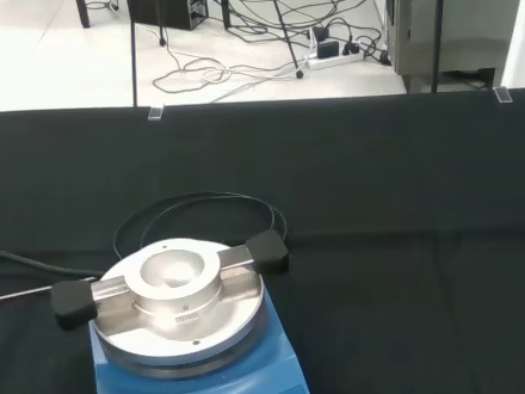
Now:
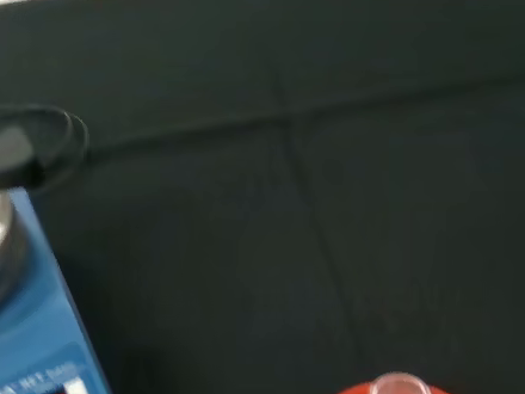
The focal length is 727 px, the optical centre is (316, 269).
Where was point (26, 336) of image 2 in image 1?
[267, 375]
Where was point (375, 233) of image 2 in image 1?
[500, 337]
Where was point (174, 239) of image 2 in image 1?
[350, 317]
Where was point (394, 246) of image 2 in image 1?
[514, 350]
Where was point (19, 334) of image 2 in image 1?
[263, 373]
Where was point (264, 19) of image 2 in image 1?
[420, 148]
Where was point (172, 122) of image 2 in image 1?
[347, 224]
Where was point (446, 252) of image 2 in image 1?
out of view
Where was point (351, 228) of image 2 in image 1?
[482, 331]
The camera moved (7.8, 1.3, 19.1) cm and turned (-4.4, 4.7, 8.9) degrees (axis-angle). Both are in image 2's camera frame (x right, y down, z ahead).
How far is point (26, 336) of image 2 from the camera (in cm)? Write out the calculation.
Same point in image 1: (267, 375)
Lens distortion: small
Without the rotation = (267, 375) rotated by (4.4, -4.7, -8.9) degrees = (220, 330)
Shift in x = 220 - 26 = 194 px
Pixels from centre = 220 - 316 = -96 px
Depth = (focal length * move right - pixels from centre * move ahead) / shift = (727 * 7.8 - (-96) * 19.1) / 194 = (5670.6 - (-1833.6)) / 194 = 7504.2 / 194 = 38.7 cm
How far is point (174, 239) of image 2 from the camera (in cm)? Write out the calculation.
Same point in image 1: (350, 317)
Lens distortion: small
Without the rotation = (350, 317) rotated by (4.4, -4.7, -8.9) degrees = (293, 260)
Shift in x = 293 - 174 = 119 px
Pixels from centre = 293 - 316 = -23 px
Depth = (focal length * move right - pixels from centre * move ahead) / shift = (727 * 7.8 - (-23) * 19.1) / 119 = (5670.6 - (-439.3)) / 119 = 6109.9 / 119 = 51.3 cm
